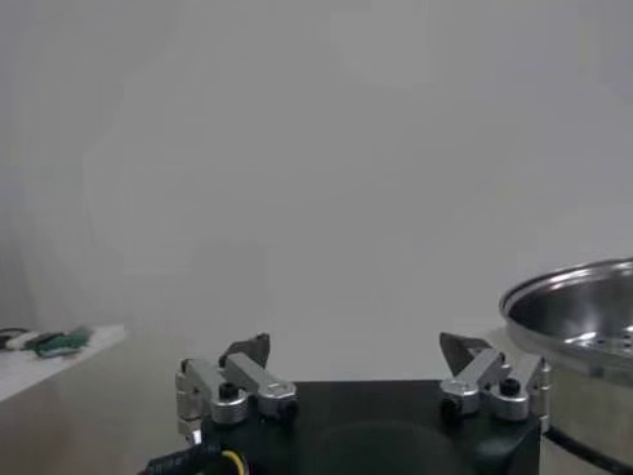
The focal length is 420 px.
Could you figure out which of point (441, 74) and point (564, 365) is farther away? -> Point (441, 74).
what is distance of point (34, 198) to the camera
Answer in mm. -> Maybe 747 millimeters.
Work out how far point (596, 315) is from point (70, 234). Answer in mm. -> It's about 785 millimeters.
What's the z-distance of point (43, 87) from the camera in mm? -> The depth is 725 millimeters.
How far does the camera sit from point (70, 234) in mm? -> 744 millimeters or so.
what depth is point (596, 315) at
Answer in mm. -> Estimated at 409 millimeters.
What is the distance between the camera and point (187, 76) in mm? -> 689 millimeters, roughly.
